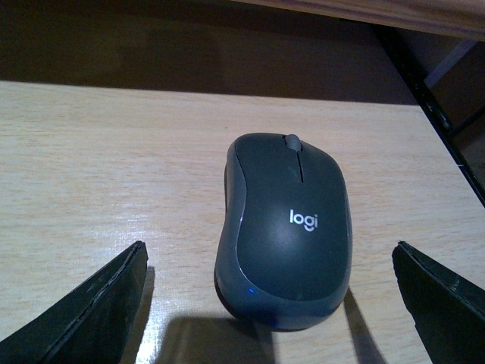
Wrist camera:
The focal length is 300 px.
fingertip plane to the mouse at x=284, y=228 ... 1.1 cm
